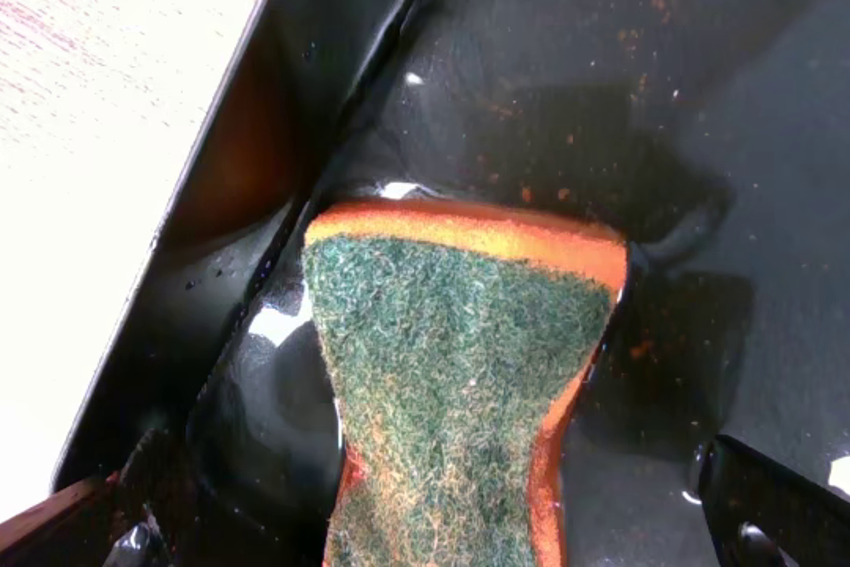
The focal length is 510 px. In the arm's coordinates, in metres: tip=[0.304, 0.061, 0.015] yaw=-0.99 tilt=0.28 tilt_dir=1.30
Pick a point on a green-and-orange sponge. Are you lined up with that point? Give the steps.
Green-and-orange sponge: at (455, 378)
Going straight down, the gripper lands at: (446, 463)
Offset right in the image ≈ 0.000 m
Offset up in the image ≈ 0.017 m
Image right, in the arm's axes = (cos(yaw), sin(yaw)) = (cos(-0.99), sin(-0.99)) = (0.549, -0.836)
Image up, in the arm's axes = (-sin(yaw), cos(yaw)) = (0.836, 0.549)
Move = offset right × image right + offset up × image up = 0.000 × (0.549, -0.836) + 0.017 × (0.836, 0.549) = (0.014, 0.009) m
New position = tip + move = (0.304, 0.061) + (0.014, 0.009) = (0.318, 0.070) m
Length of the move = √(0.014² + 0.009²) = 0.017 m
Lined up (within 0.02 m)? 0.017 < 0.02, so yes
